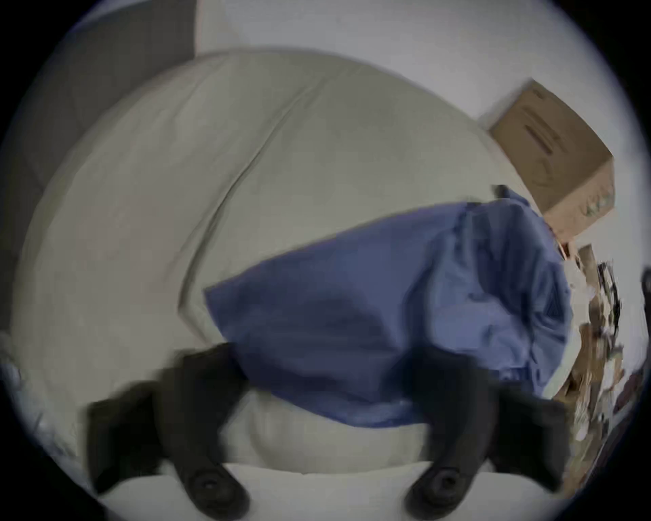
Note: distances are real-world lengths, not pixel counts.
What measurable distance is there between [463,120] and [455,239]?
1.851ft

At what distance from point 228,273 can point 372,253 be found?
9.7 cm

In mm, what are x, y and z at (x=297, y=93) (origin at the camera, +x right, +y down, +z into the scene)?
(-40, -240, 205)

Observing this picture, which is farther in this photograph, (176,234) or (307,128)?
(307,128)

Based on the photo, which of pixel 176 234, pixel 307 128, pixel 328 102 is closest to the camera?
pixel 176 234

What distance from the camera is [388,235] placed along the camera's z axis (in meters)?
0.141

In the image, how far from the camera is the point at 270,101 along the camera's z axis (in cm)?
18.5

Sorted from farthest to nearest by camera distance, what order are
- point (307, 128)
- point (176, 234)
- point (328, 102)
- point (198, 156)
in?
point (328, 102) → point (307, 128) → point (198, 156) → point (176, 234)

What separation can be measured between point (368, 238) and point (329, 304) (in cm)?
5.5

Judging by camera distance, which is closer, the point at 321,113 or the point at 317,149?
the point at 317,149

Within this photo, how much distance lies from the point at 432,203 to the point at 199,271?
0.666 feet

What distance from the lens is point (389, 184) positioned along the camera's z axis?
160mm

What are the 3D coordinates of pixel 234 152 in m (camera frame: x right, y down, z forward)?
(-0.081, -0.097, 0.141)

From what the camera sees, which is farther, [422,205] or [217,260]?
[422,205]

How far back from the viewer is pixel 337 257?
0.125 meters

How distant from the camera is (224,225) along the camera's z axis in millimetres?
118

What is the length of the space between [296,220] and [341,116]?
0.548 feet

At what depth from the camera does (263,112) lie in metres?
0.171

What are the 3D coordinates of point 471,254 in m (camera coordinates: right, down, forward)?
(0.147, -0.007, 0.159)

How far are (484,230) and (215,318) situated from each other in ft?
0.868

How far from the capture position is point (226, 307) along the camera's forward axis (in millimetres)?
103

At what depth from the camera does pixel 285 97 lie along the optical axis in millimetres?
195

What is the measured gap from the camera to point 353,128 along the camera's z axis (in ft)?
0.609
